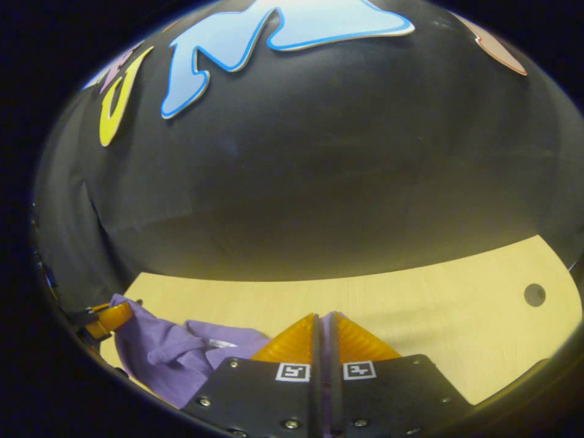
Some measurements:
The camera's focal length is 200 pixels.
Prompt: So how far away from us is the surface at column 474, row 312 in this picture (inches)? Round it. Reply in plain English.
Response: The surface at column 474, row 312 appears at a camera distance of 5in.

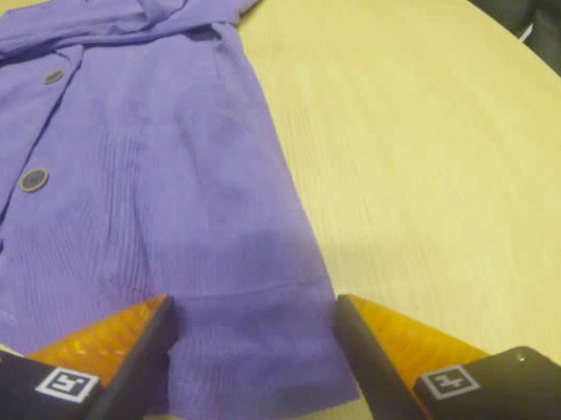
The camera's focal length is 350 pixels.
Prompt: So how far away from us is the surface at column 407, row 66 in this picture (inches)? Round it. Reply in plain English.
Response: The surface at column 407, row 66 appears at a camera distance of 11in.

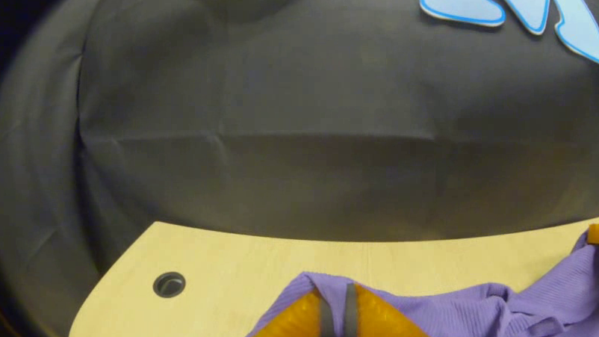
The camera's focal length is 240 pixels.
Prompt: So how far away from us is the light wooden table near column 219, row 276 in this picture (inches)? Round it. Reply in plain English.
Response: The light wooden table near column 219, row 276 appears at a camera distance of 12in.

